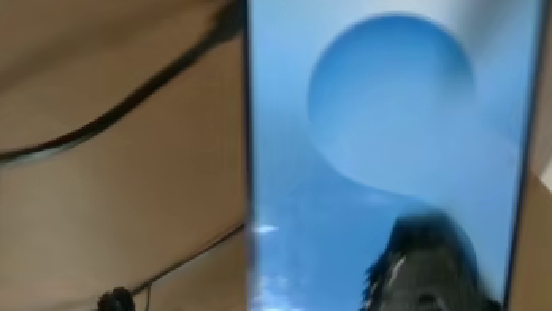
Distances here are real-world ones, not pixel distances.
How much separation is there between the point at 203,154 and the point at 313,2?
0.592 feet

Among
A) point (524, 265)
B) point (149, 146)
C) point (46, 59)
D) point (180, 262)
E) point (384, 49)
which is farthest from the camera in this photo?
point (524, 265)

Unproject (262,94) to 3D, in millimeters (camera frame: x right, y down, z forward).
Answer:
(-3, -15, 127)

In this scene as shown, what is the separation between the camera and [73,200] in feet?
0.880

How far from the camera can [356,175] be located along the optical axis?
13.3cm

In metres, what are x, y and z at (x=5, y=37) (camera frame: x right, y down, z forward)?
(-0.087, -0.038, 0.172)

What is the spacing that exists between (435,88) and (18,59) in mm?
140

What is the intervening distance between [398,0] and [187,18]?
105mm

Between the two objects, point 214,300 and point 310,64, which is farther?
point 214,300

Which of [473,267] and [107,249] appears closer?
[473,267]

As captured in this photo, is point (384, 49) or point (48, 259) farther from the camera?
point (48, 259)

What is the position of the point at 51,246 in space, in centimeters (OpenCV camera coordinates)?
(-12.5, 5.1, 29.6)

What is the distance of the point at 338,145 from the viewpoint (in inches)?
5.13

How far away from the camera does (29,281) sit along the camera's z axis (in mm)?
317

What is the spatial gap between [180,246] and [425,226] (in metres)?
0.270

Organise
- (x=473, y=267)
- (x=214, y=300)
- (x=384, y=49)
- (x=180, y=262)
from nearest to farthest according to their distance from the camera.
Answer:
(x=384, y=49) → (x=473, y=267) → (x=180, y=262) → (x=214, y=300)

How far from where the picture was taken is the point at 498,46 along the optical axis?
4.76 inches

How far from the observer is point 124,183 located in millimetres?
276

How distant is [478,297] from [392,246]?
2.8cm

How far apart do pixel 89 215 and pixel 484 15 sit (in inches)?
9.21

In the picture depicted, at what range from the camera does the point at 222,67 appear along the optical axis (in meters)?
0.235

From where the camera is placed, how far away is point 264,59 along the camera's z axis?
124mm

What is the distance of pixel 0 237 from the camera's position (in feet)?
0.869
